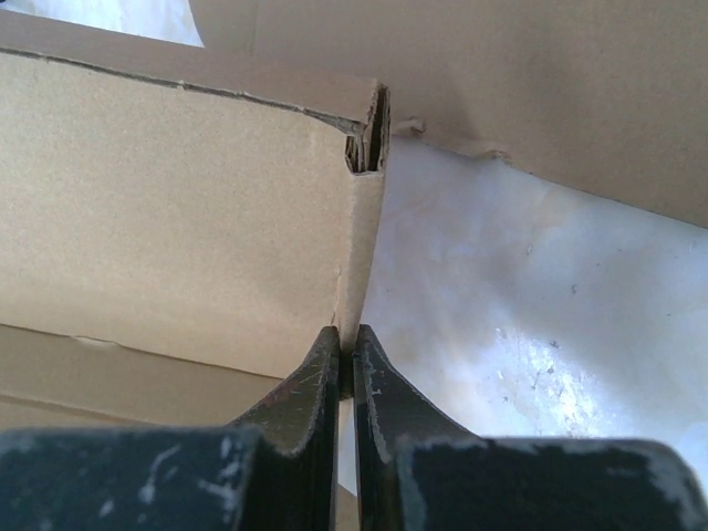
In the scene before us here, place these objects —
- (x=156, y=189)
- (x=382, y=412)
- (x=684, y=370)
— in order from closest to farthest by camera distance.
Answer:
(x=382, y=412) < (x=684, y=370) < (x=156, y=189)

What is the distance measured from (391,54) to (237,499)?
163 millimetres

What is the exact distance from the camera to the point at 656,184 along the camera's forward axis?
0.11m

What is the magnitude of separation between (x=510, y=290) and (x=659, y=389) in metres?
0.05

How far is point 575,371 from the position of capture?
0.14 metres

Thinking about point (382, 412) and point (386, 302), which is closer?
point (382, 412)

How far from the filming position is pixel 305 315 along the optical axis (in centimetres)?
17.2

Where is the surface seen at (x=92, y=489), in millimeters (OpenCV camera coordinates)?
(-17, 15, 31)

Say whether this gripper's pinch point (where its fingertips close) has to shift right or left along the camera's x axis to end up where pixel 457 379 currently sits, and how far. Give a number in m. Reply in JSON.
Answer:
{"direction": "right", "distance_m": 0.038}

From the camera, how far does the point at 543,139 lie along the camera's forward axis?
0.433ft

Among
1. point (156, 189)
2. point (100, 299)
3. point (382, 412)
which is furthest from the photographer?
point (100, 299)

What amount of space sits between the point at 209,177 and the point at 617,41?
0.11 meters

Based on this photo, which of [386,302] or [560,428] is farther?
[386,302]

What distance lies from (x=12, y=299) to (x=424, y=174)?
0.16 m

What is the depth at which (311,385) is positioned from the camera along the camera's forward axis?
0.10m

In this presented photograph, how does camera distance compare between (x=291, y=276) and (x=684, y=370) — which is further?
(x=291, y=276)

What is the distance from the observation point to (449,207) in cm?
16.2

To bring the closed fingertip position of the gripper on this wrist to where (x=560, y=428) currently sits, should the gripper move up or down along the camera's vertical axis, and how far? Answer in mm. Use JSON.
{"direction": "down", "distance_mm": 29}

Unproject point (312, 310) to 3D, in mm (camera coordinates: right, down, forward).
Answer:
(-15, 16, 170)

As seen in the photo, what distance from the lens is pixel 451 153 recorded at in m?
0.16

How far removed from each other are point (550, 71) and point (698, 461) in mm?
108

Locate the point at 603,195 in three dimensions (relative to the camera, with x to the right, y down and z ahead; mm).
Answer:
(65, -18, 123)

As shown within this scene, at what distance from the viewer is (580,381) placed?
138 mm

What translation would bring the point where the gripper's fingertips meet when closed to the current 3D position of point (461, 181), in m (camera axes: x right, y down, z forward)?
(0.036, -0.049, 0.007)

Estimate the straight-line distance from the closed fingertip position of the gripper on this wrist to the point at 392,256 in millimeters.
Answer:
47

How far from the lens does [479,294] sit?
0.520 ft
